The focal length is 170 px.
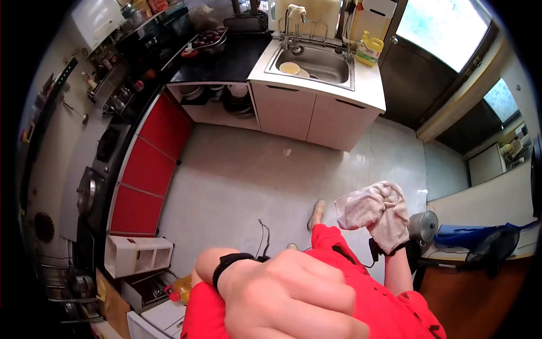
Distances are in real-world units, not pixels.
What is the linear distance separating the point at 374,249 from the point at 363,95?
2.606ft

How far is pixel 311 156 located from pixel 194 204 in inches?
46.90

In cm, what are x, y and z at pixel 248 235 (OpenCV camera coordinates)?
(-27.1, 49.6, 139.6)

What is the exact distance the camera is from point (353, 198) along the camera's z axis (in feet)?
1.64

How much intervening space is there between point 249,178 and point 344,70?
118.6cm

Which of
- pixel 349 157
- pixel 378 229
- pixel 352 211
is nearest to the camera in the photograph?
pixel 378 229

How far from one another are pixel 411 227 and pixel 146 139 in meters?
2.24

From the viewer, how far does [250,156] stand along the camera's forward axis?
61.16 inches

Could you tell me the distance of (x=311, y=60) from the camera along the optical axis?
978 mm

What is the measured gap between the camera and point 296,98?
0.98 metres

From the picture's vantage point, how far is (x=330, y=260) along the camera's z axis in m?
0.39

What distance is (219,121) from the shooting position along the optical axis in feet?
4.70

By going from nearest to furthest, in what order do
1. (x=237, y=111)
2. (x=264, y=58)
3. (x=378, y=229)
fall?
(x=378, y=229) < (x=264, y=58) < (x=237, y=111)

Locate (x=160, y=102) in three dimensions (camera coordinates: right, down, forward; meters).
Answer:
(-0.915, -0.572, 1.003)

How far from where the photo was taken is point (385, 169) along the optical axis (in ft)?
4.94

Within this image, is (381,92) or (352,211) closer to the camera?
(352,211)

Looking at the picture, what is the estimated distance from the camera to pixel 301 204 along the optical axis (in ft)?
4.72

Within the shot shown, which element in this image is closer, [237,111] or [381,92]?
[381,92]

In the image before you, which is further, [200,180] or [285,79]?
[200,180]

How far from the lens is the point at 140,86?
877mm

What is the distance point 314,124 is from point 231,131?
30.27 inches

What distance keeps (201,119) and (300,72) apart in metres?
0.97

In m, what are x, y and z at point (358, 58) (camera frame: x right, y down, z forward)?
(0.527, -0.804, 0.892)
